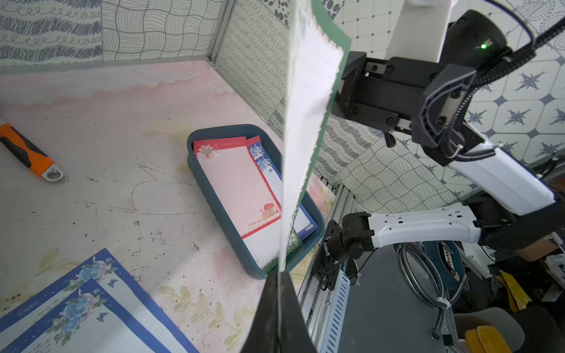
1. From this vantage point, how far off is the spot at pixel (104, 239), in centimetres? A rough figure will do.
Approximately 32 cm.
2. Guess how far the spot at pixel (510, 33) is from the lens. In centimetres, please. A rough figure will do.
Approximately 45 cm.
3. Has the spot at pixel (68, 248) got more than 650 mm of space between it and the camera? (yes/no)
No.
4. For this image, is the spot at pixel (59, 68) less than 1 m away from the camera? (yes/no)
Yes.
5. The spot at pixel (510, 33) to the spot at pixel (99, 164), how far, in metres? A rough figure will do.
Approximately 0.91 m.
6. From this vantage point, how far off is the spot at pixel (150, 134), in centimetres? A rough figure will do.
Approximately 46 cm.
